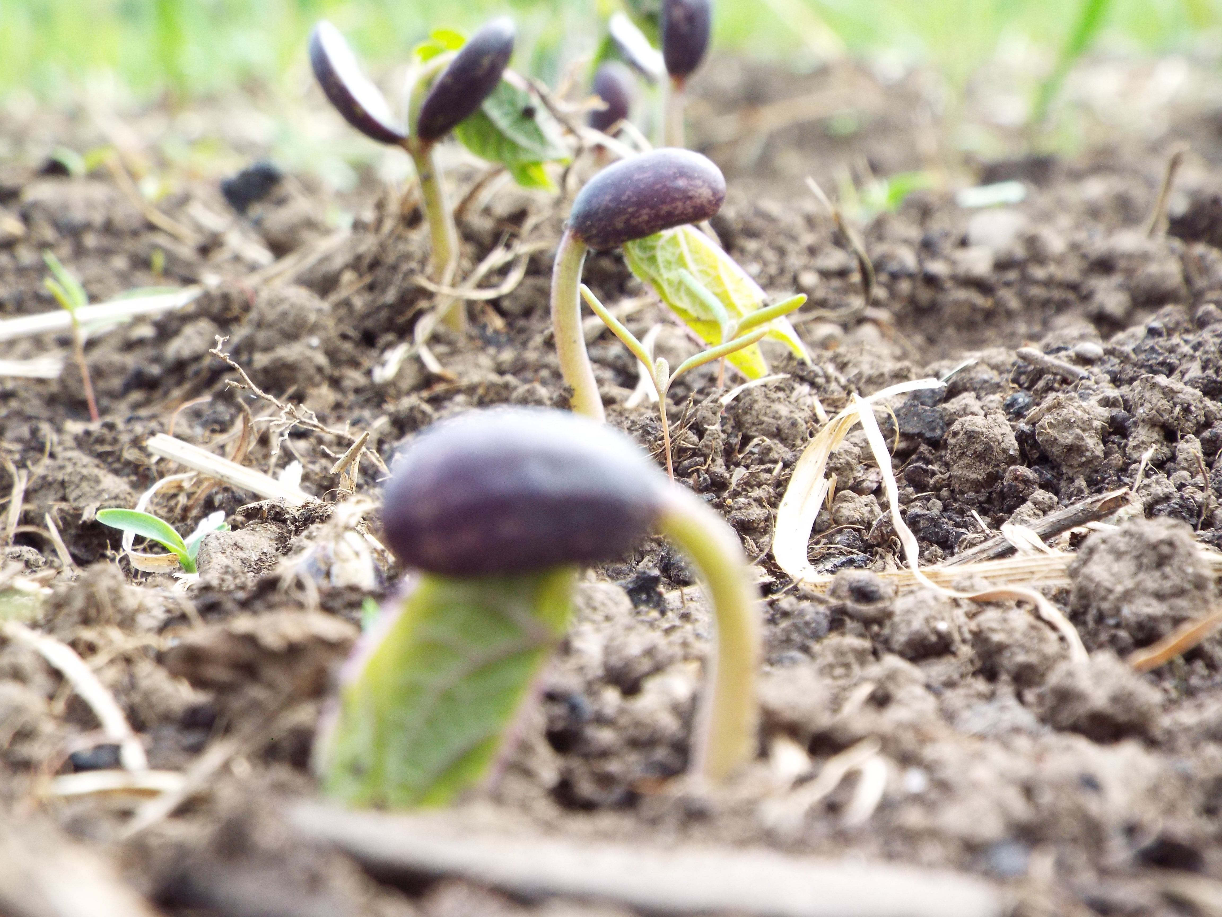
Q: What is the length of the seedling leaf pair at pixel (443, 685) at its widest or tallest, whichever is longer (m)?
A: 0.02 m
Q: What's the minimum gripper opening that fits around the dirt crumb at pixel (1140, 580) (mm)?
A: 11 mm
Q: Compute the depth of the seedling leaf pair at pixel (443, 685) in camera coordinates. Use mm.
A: 114 mm
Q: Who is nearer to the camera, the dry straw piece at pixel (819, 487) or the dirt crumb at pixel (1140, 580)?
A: the dirt crumb
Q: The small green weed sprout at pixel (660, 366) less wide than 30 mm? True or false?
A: true
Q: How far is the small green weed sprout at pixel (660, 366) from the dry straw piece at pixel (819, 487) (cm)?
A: 2 cm
